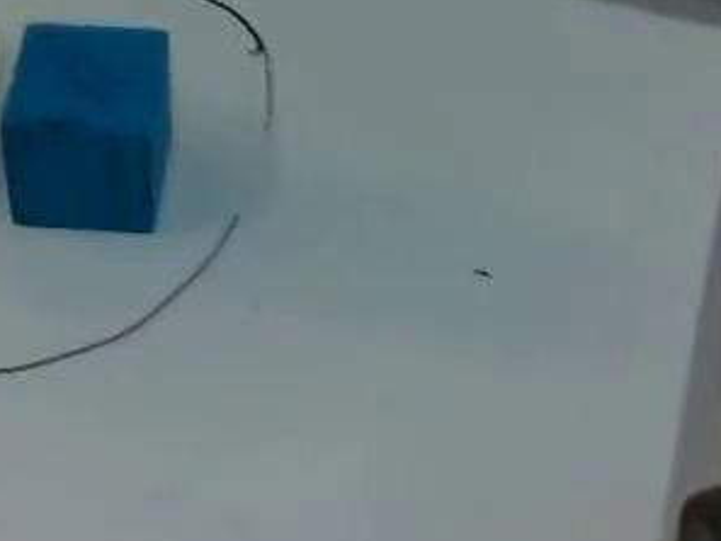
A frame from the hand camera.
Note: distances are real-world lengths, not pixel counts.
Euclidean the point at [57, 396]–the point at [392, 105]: 17.2 cm
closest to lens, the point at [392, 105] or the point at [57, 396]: the point at [57, 396]
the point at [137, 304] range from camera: 47.5 cm
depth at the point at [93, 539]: 41.9 cm
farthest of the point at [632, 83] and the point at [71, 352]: the point at [632, 83]
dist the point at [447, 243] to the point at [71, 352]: 13.2 cm
